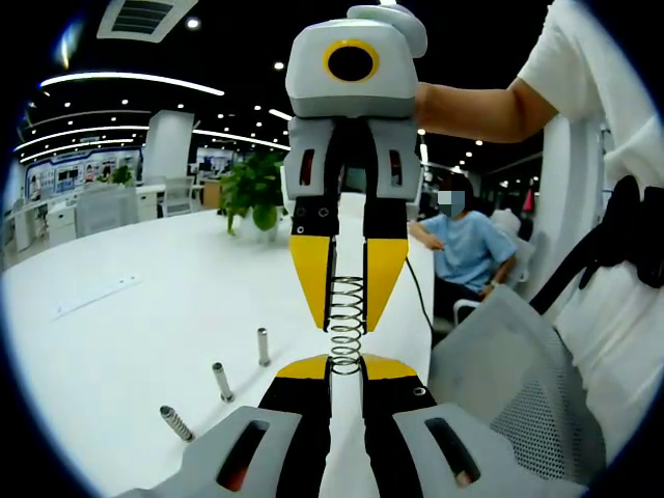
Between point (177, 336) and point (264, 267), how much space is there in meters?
0.311

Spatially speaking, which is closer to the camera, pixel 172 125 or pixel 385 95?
pixel 385 95

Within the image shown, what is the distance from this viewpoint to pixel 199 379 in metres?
0.200

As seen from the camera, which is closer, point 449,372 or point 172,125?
point 449,372

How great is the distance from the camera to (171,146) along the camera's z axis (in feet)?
11.497

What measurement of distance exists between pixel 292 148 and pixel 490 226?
1.144 meters

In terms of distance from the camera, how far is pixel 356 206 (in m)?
1.547

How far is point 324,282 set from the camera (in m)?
0.106

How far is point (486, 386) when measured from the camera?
18.2 centimetres

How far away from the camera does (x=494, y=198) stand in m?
4.296

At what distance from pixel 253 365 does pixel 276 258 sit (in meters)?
0.387

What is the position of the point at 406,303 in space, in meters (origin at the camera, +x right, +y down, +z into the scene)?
(0.151, 0.113, 0.480)

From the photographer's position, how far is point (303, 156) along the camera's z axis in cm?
12.1

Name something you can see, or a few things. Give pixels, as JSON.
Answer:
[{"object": "spring", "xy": [346, 323]}]

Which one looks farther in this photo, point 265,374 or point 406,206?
point 265,374

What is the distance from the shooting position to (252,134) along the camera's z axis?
532.1cm

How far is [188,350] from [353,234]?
2.837 ft

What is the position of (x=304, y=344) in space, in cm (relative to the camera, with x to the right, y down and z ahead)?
(-5.4, 13.8, 31.2)
